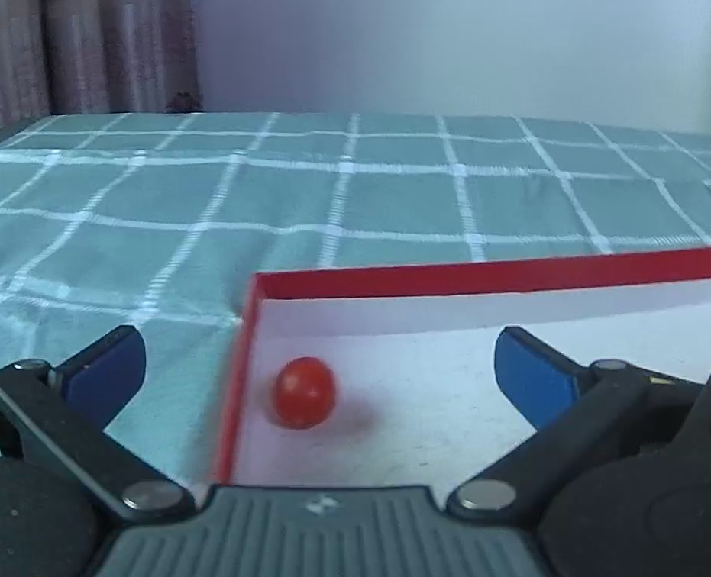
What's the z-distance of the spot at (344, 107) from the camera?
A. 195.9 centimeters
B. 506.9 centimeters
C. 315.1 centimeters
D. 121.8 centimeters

D

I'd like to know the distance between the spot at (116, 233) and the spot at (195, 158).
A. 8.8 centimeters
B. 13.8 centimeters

B

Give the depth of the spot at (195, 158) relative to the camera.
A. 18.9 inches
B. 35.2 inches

A

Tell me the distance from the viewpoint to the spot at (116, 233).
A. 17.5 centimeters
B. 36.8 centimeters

B

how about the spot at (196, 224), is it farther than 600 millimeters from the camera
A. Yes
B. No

B

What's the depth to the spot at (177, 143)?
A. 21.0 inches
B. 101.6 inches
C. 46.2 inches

A

